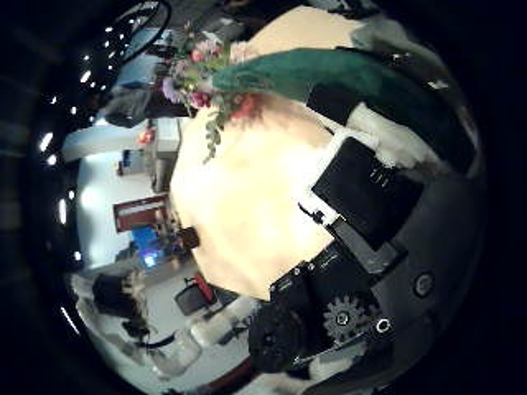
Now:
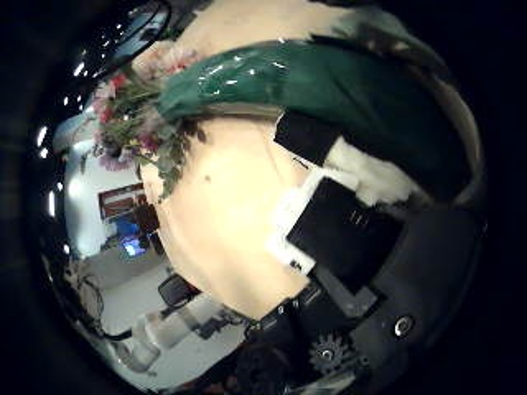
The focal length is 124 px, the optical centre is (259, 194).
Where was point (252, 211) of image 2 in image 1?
[302, 244]
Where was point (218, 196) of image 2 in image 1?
[282, 236]
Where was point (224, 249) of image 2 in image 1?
[281, 260]
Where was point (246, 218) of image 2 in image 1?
[298, 246]
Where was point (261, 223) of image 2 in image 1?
[305, 248]
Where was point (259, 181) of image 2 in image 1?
[306, 233]
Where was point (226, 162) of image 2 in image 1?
[289, 222]
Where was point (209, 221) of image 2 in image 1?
[273, 246]
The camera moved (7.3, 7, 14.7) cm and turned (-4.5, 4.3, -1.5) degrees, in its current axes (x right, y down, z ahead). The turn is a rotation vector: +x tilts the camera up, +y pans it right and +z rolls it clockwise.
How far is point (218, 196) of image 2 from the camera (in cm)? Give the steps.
Same point in image 1: (282, 236)
Lens distortion: small
Without the rotation = (282, 236) rotated by (4.5, -4.3, 1.5) degrees = (271, 225)
Parallax in x = 271 − 218 = 53 px
Pixels from centre = 271 − 259 = 12 px
Depth = (focal length × move right − pixels from centre × move ahead) ÷ parallax = (124 × 7.3 − 12 × 14.7) ÷ 53 = (905.2 − 176.4) ÷ 53 = 728.8 ÷ 53 = 13.8 cm
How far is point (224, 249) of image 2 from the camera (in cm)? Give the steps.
Same point in image 1: (281, 260)
Lens distortion: too large to triangulate
Depth by eye ≈ 14.8 cm
